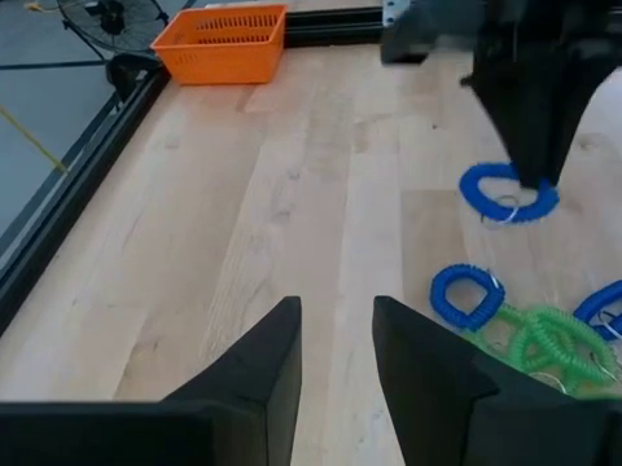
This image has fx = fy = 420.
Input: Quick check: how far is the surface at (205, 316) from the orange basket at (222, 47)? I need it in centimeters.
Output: approx 33.3 cm
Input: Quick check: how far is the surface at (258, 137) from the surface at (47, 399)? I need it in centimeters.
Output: approx 30.2 cm
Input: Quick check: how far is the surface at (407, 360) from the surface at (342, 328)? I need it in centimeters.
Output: approx 21.2 cm
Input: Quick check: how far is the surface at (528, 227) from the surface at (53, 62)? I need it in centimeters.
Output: approx 317.1 cm
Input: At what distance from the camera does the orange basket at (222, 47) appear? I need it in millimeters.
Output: Approximately 486 mm.
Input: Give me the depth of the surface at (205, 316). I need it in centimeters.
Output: Roughly 30.4 cm from the viewpoint.
